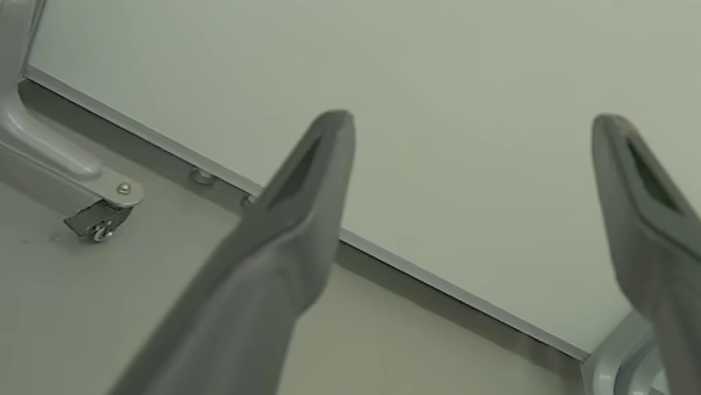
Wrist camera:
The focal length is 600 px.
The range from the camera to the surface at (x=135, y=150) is 956 millimeters.
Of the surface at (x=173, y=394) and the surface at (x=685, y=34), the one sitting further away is the surface at (x=685, y=34).
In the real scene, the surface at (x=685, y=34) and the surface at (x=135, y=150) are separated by 797 millimeters, point to point.
